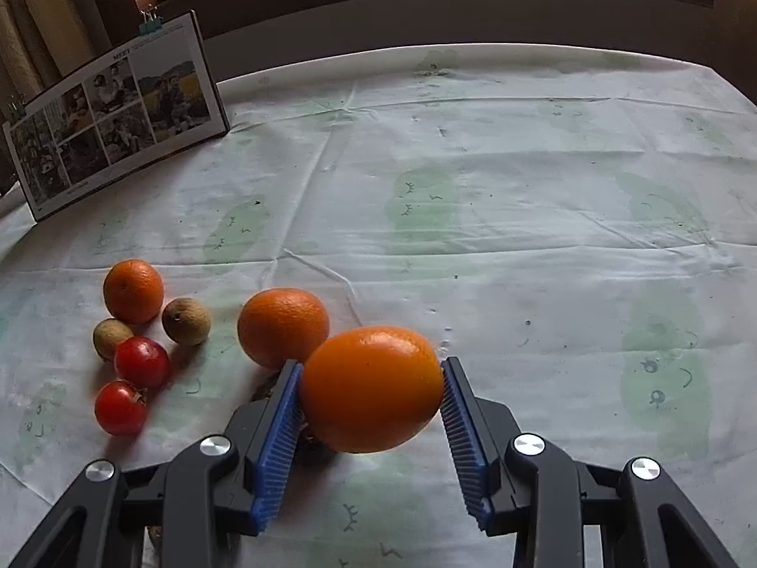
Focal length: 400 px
Tell me the coordinates of the clipped photo calendar in the camera's frame of reference, where the axes are x right, y forward, z up, in cm.
Answer:
(-24.1, 35.0, 17.7)
